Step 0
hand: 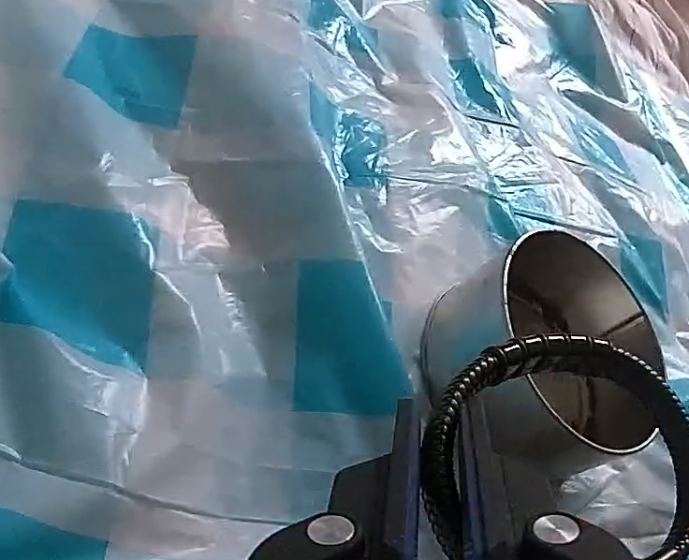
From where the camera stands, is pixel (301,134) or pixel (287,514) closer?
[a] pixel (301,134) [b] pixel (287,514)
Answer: b
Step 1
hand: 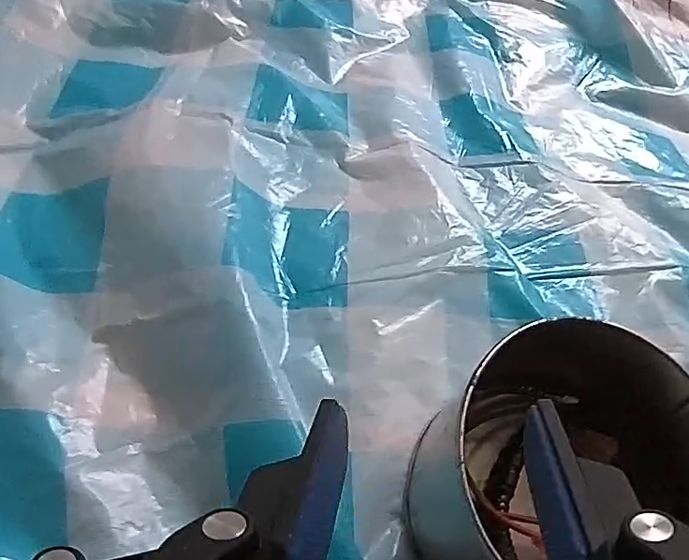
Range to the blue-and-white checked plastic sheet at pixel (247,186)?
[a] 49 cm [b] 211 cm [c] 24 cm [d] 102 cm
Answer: c
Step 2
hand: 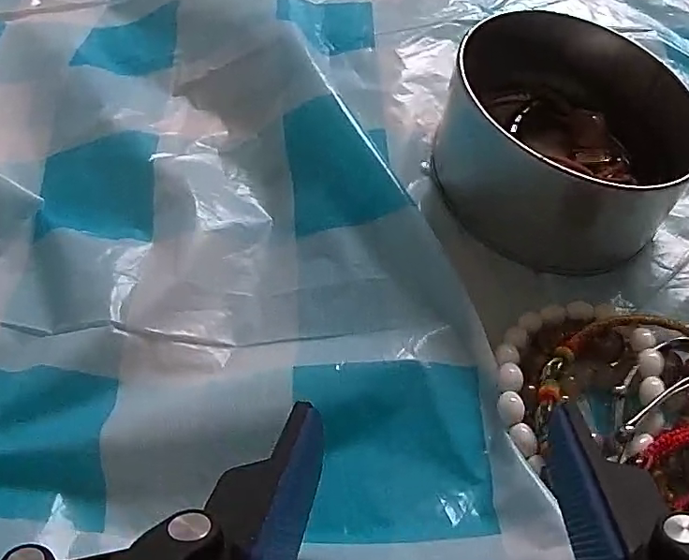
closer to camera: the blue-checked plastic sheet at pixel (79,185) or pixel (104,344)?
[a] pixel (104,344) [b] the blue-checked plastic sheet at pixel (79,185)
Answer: a
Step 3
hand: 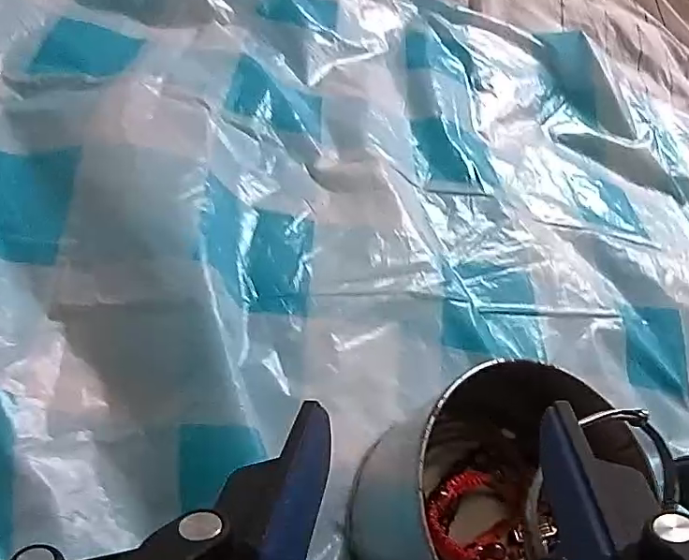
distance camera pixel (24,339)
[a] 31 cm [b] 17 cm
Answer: b
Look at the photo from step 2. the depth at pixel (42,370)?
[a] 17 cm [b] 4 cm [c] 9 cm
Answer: a
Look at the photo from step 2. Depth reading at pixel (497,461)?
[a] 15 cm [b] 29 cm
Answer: a
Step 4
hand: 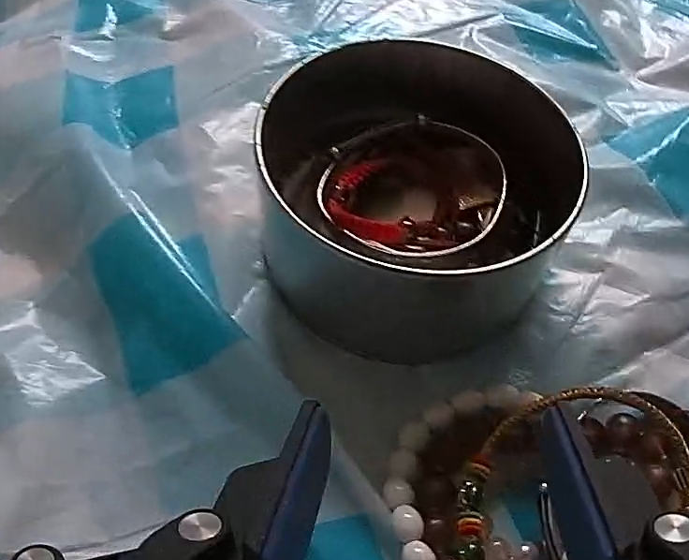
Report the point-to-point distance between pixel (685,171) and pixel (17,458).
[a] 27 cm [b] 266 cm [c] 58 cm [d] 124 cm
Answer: a
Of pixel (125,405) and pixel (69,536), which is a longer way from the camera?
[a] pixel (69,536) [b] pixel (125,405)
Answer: b
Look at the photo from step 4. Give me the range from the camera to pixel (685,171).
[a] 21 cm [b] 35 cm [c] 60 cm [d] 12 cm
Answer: a
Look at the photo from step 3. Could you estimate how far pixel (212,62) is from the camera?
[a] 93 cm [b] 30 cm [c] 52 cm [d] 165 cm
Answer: b
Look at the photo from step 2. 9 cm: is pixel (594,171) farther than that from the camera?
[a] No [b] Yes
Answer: b
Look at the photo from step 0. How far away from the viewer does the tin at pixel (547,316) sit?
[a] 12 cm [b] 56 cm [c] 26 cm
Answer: c
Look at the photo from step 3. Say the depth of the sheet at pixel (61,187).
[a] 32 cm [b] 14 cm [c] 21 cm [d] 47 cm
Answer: c
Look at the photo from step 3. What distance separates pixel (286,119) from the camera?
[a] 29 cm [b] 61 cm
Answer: a
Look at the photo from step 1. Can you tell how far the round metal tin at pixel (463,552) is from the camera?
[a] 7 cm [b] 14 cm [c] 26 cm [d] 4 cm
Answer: b
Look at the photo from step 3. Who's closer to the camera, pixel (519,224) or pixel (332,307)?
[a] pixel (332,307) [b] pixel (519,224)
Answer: a
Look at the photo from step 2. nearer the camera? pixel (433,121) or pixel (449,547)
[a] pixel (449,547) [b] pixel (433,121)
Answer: a
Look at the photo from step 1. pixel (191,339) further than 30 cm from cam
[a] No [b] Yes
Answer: a
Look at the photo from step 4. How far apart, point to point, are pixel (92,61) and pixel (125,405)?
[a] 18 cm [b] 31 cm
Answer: a
